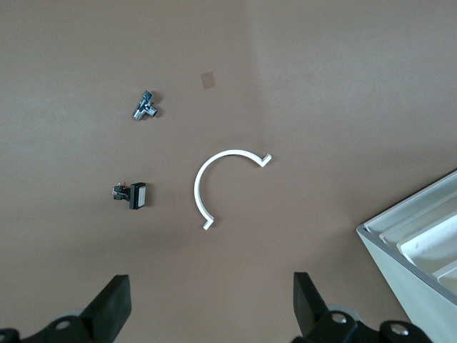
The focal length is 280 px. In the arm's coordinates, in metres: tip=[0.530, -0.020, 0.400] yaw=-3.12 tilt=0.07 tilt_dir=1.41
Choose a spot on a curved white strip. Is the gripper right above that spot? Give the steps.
Curved white strip: at (262, 162)
Spot straight below the gripper: (228, 173)
Offset right in the image ≈ 0.068 m
Offset up in the image ≈ 0.023 m
Image right, in the arm's axes = (cos(yaw), sin(yaw)) = (cos(-3.12), sin(-3.12)) = (-1.000, -0.022)
Image up, in the arm's axes = (-sin(yaw), cos(yaw)) = (0.022, -1.000)
Move = offset right × image right + offset up × image up = 0.068 × (-1.000, -0.022) + 0.023 × (0.022, -1.000) = (-0.067, -0.024) m
Target = tip + move = (0.530, -0.020) + (-0.067, -0.024) = (0.463, -0.044) m
Distance to move = √((-0.067)² + (-0.024)²) = 0.071 m
Lined up (within 0.02 m)? 0.071 ≥ 0.02, so no
